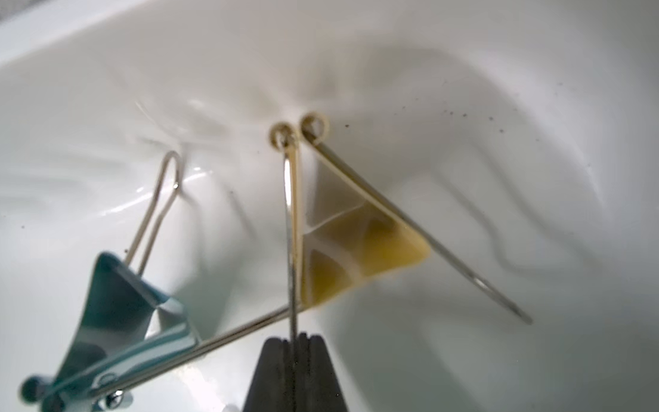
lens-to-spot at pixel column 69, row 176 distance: 11 centimetres
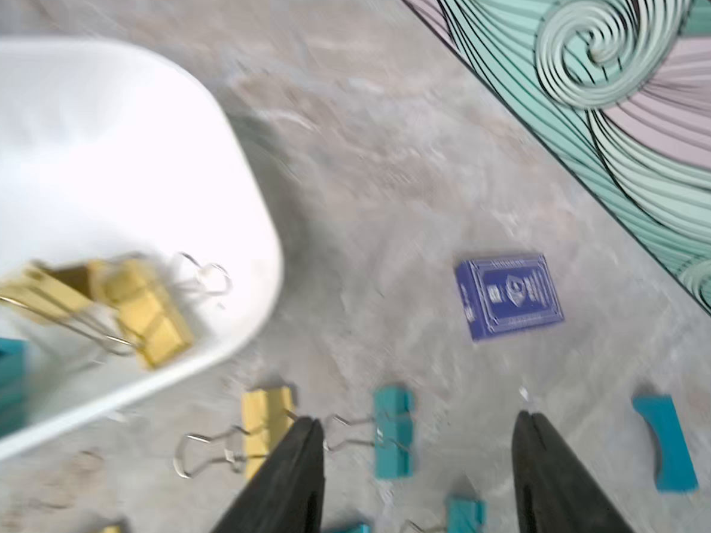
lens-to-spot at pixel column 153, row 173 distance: 28 centimetres
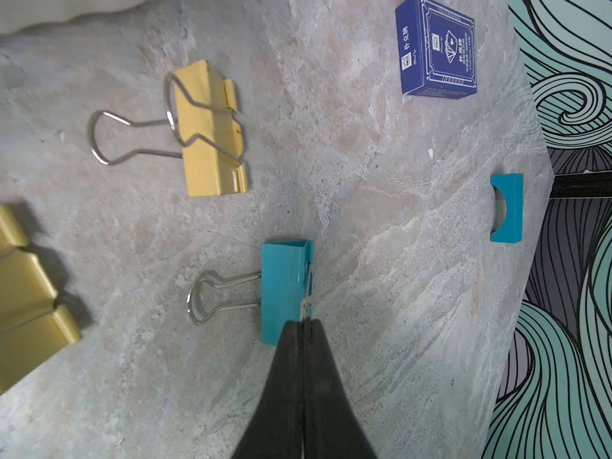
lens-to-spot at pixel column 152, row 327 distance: 11 centimetres
